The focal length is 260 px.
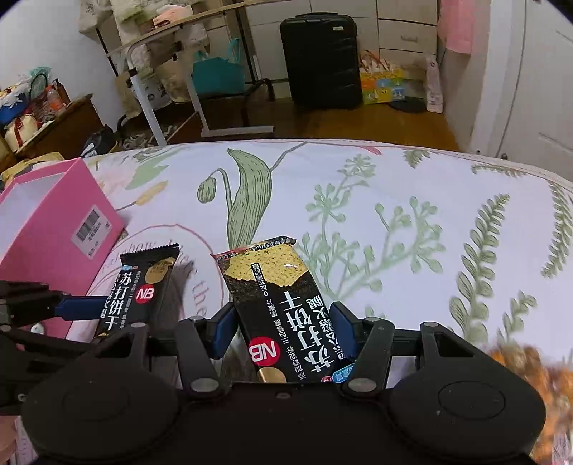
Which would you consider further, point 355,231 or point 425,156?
point 425,156

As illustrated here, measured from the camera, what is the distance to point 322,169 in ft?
0.93

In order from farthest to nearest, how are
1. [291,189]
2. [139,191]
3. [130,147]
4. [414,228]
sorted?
[130,147] → [139,191] → [291,189] → [414,228]

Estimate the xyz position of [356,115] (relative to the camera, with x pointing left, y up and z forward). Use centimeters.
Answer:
(-39.3, 69.1, 124.6)

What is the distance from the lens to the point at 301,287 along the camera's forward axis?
122mm

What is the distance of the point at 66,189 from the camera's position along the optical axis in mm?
201

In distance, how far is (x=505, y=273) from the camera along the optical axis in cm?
16.2

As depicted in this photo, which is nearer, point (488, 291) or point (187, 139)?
point (488, 291)

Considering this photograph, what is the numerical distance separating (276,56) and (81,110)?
1.11 meters

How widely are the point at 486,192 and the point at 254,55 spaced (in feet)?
4.92

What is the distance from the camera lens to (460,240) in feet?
0.63

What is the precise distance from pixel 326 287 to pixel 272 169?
0.546ft

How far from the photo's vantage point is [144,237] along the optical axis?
0.877ft

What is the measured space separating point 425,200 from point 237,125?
126.8cm

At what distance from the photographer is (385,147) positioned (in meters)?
0.30

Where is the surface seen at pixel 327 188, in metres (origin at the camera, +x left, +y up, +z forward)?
(-0.046, 0.058, 0.261)

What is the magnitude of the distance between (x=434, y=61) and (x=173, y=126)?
1564 millimetres

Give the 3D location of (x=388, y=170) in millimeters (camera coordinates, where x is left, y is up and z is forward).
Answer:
(-115, 82, 265)

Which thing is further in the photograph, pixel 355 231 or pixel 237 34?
pixel 237 34

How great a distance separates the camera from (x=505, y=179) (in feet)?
0.74

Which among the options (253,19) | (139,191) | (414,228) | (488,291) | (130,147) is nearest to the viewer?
(488,291)

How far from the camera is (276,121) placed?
1.30m

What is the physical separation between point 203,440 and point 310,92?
4.921 ft
